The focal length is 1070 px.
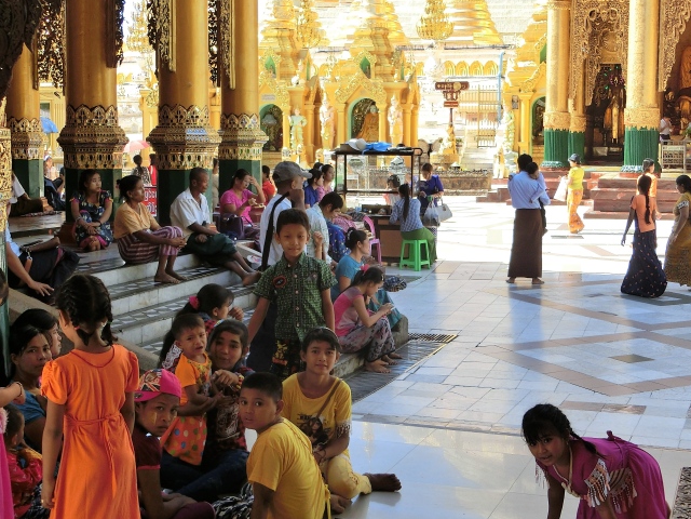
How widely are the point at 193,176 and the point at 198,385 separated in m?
4.95

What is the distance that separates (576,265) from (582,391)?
7.28m

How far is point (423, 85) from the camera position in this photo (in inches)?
1446

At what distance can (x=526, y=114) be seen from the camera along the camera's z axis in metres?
32.8

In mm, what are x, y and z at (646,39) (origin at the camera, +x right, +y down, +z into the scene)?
(6625, -4841, 23547)

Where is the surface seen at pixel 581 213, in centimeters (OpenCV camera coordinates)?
(504, -98, 2283)

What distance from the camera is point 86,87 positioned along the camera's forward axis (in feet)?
38.6

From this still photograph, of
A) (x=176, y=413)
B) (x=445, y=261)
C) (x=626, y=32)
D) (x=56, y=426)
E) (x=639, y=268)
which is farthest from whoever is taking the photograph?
(x=626, y=32)

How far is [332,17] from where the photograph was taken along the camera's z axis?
4317cm

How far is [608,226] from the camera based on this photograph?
20.8 metres

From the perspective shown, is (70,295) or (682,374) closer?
(70,295)

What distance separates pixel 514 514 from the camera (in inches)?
209

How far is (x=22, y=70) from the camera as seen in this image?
14.9 m

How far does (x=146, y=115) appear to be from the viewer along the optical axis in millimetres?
35326

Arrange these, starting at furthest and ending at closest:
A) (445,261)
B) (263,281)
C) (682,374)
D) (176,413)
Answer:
1. (445,261)
2. (682,374)
3. (263,281)
4. (176,413)

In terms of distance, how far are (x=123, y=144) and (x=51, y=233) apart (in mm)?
1424

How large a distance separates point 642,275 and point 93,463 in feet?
30.0

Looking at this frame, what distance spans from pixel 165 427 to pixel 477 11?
3505 centimetres

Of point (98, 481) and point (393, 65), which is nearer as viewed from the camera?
point (98, 481)

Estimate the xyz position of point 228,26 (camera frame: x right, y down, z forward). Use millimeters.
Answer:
(-1497, -2974, 13702)

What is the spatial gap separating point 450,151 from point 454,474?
27787 millimetres

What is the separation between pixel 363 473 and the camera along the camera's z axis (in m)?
5.92

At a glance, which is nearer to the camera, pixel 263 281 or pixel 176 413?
pixel 176 413
